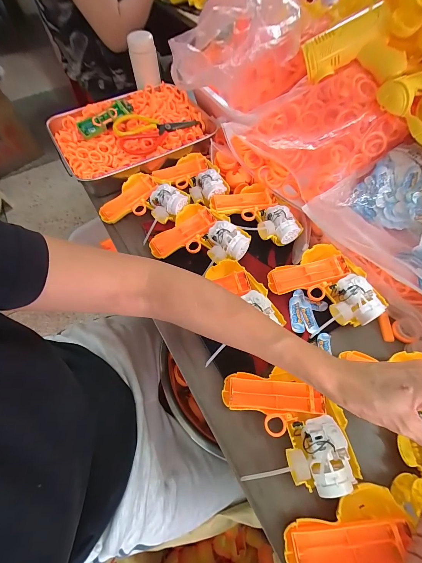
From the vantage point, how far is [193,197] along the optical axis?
482 millimetres

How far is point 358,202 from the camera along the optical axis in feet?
1.250

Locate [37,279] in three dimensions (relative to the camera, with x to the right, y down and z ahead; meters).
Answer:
(-0.140, -0.001, 0.211)

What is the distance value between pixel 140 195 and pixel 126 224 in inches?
2.36

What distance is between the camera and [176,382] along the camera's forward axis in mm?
551

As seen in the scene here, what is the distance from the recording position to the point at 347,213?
38.5 cm

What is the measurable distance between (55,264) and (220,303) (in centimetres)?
15.2

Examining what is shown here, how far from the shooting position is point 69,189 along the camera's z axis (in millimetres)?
1621

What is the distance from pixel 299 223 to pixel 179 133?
0.322 metres

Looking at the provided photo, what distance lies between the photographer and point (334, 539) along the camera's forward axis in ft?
0.825

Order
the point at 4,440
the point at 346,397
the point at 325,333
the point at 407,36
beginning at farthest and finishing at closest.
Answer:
the point at 407,36
the point at 325,333
the point at 346,397
the point at 4,440

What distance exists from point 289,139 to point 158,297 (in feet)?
1.159

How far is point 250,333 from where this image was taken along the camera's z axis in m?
0.257

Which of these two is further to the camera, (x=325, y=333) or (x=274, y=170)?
(x=274, y=170)

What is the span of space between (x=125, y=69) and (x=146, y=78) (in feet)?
1.355

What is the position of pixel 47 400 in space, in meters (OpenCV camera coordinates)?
(-0.149, 0.109, 0.236)

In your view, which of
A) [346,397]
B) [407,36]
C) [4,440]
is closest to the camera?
[4,440]

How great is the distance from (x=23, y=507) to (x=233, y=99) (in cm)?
67.0

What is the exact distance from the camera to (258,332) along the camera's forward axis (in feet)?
0.837

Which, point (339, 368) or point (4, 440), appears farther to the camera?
point (339, 368)

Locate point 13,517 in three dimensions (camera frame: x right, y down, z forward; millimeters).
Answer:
(-137, 164, 179)

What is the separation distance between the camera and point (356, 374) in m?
0.233

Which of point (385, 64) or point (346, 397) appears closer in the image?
point (346, 397)
